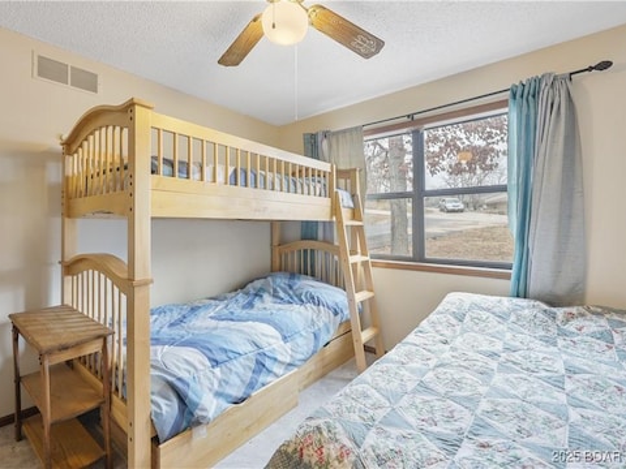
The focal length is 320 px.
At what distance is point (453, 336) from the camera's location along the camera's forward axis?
5.94 ft

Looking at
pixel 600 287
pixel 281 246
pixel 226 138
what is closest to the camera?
pixel 226 138

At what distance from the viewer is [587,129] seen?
2.19 m

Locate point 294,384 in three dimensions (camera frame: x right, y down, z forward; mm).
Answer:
(-135, 1004, 2103)

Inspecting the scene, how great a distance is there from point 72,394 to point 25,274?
90 centimetres

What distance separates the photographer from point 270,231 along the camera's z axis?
362cm

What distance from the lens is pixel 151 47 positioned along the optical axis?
6.75 feet

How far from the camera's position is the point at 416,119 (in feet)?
9.15

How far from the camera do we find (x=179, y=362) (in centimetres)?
153

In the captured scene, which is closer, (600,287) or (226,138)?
(226,138)

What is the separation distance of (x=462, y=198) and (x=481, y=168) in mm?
271

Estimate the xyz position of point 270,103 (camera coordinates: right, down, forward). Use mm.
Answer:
(-433, -1299, 3107)

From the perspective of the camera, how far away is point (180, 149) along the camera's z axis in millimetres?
2701

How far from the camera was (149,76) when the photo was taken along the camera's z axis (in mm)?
2443

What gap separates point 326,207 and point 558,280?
5.45 feet

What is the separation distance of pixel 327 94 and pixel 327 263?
164cm

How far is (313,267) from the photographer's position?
3.37m

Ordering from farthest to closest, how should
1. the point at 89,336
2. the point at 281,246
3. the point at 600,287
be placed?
the point at 281,246 → the point at 600,287 → the point at 89,336

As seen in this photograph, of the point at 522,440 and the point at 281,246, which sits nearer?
the point at 522,440

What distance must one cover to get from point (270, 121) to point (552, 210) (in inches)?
109

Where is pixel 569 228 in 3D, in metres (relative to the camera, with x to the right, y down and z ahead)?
(1.68, -0.04, 2.21)

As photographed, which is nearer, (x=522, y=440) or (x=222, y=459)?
(x=522, y=440)

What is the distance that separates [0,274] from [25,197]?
495mm
